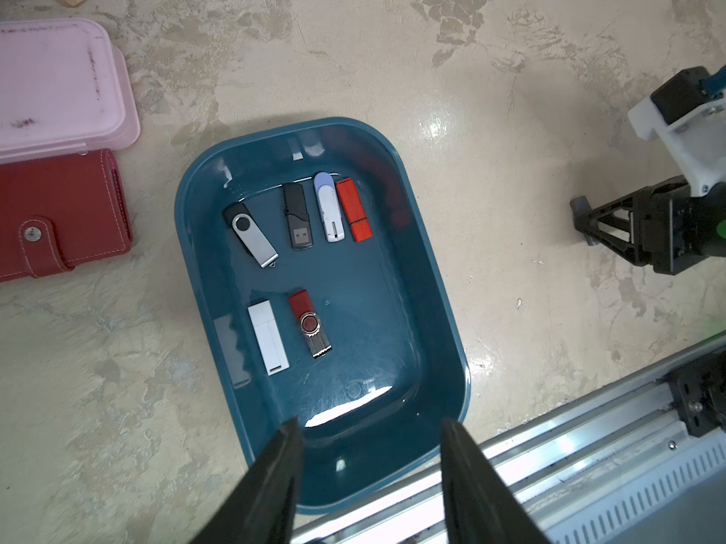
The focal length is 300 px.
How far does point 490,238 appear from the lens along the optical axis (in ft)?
1.03

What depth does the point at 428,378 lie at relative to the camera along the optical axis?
277 mm

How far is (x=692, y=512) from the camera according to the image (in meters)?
0.34

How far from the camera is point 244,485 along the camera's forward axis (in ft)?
0.23

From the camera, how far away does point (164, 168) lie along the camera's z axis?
0.857 ft

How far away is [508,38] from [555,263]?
9.81 inches

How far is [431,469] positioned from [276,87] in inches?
14.22

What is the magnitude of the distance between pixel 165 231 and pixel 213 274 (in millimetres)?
71

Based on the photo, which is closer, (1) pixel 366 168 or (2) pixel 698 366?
(1) pixel 366 168

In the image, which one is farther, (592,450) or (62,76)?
(592,450)

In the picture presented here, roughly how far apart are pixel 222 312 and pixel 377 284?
0.428 ft

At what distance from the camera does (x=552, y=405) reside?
1.028 ft

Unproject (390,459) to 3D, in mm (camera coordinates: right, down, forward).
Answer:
(21, 130, 228)

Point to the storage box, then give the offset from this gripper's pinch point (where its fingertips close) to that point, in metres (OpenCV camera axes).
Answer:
[376, 291], offset (0.009, -0.031, 0.187)

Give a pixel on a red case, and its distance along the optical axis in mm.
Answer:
(23, 221), 224 mm

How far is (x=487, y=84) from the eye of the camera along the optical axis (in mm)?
329

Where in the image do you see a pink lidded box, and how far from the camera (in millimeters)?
(32, 85), 223 millimeters

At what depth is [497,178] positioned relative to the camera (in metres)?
0.32

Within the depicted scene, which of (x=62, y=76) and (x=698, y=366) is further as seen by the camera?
(x=698, y=366)

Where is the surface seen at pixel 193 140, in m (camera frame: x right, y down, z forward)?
(-0.146, -0.106, 0.267)
